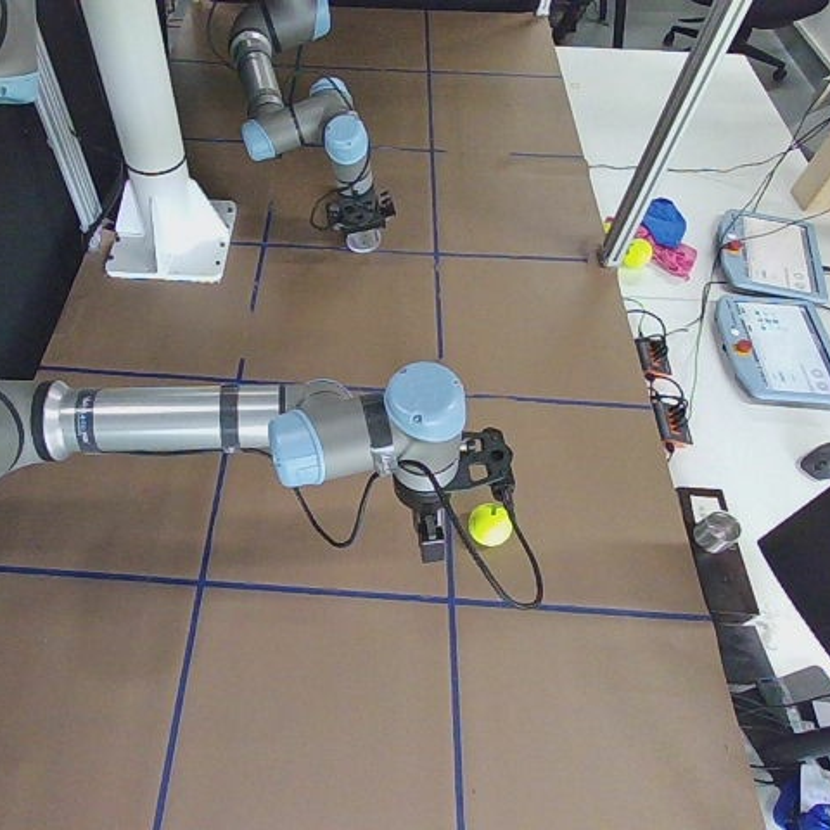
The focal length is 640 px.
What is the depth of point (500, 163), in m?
1.66
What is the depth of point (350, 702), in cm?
92.0
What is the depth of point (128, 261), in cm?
142.1
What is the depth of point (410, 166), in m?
1.65
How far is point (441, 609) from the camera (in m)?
1.00
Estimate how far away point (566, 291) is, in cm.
139.7
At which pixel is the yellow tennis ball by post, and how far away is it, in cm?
(638, 251), 154.6 cm
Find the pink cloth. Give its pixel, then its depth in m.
(680, 260), 1.571 m
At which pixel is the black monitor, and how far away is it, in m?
(825, 552), 0.882 m
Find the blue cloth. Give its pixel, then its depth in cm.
(664, 222), 166.1 cm
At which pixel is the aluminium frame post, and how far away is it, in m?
(715, 37), 1.029 m
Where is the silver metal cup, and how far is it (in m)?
(715, 531), 1.078 m
